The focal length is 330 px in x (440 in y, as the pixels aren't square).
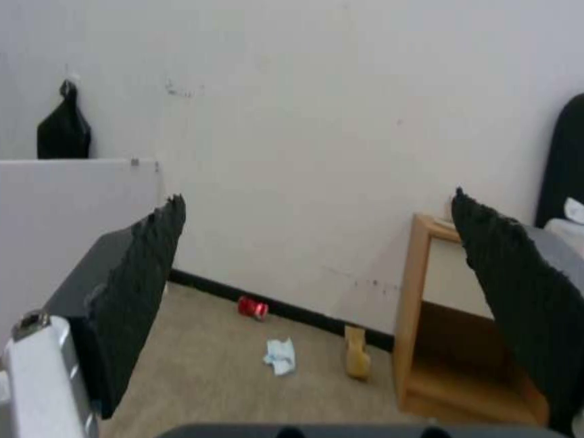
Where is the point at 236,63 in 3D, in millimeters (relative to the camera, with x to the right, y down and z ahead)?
(-218, -464, 1304)

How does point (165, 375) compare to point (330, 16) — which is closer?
point (165, 375)

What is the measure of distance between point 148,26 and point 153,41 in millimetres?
50

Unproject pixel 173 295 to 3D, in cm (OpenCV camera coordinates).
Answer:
(-47.6, 22.9, 133.2)

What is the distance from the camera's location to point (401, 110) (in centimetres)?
118.7

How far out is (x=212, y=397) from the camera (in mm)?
895

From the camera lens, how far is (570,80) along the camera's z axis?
3.470ft

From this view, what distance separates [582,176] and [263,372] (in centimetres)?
112.8

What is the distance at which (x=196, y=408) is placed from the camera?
85.3 cm

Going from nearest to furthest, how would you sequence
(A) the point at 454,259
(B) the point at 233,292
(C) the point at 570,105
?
(A) the point at 454,259 < (C) the point at 570,105 < (B) the point at 233,292

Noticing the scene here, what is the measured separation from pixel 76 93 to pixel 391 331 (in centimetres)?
156.2

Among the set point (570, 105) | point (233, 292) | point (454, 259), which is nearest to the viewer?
point (454, 259)

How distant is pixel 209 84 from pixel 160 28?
27.8 centimetres

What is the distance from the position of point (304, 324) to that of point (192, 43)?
0.970m

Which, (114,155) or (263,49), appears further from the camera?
(114,155)

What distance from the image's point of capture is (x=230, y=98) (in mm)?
1325

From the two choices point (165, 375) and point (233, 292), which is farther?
point (233, 292)

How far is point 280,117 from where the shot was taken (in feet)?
4.232

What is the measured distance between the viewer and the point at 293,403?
934 millimetres

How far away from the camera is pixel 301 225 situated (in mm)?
1314

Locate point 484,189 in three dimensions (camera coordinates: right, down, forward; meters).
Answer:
(0.687, -0.079, 1.159)

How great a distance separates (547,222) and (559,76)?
0.361m

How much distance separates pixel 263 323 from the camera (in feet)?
4.168
